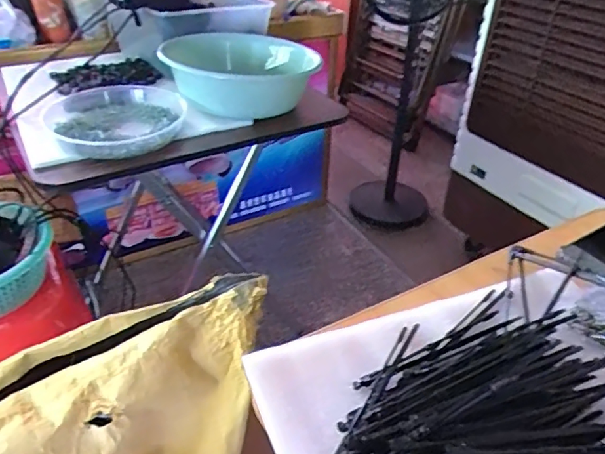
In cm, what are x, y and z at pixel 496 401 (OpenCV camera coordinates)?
(15.0, 13.5, 39.0)

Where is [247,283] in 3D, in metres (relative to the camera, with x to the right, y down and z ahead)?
(-0.070, 0.071, 0.641)

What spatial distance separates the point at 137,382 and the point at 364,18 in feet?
7.573

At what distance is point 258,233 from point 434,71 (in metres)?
1.077

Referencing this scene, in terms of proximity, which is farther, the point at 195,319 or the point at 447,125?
the point at 447,125

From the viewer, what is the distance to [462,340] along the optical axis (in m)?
0.474

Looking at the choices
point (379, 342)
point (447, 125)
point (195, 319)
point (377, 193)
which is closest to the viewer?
point (379, 342)

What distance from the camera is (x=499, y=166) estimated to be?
143.9 centimetres

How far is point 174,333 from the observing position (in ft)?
2.037

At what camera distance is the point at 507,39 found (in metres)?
1.295

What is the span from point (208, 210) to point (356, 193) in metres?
0.588

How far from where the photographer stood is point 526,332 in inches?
18.27

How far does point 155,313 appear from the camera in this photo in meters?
0.649

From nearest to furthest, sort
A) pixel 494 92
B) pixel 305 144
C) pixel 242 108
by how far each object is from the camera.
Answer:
pixel 242 108 < pixel 494 92 < pixel 305 144

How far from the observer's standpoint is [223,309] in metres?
0.633

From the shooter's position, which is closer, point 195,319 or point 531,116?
point 195,319

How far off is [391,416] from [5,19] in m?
1.482

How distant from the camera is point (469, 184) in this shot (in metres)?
1.539

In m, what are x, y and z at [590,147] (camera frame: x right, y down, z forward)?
(0.698, -0.193, 1.223)

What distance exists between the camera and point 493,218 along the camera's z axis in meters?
1.499

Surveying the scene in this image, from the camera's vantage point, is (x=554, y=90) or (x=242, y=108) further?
(x=554, y=90)

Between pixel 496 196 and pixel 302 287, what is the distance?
0.661 m

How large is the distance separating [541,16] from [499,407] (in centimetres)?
109.8
